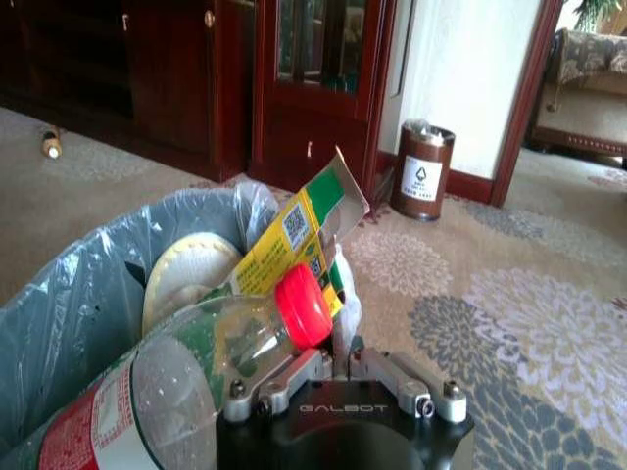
What distance is the spot at (519, 119) from the camera at (metres)? Digits only.
=> 1.46
How far apart, point to point, are the spot at (565, 63) and the spot at (504, 84) (metres)? Digits only.
=> 1.71
Out of the spot at (504, 84) and the spot at (565, 63), which is closer in?
=> spot at (504, 84)
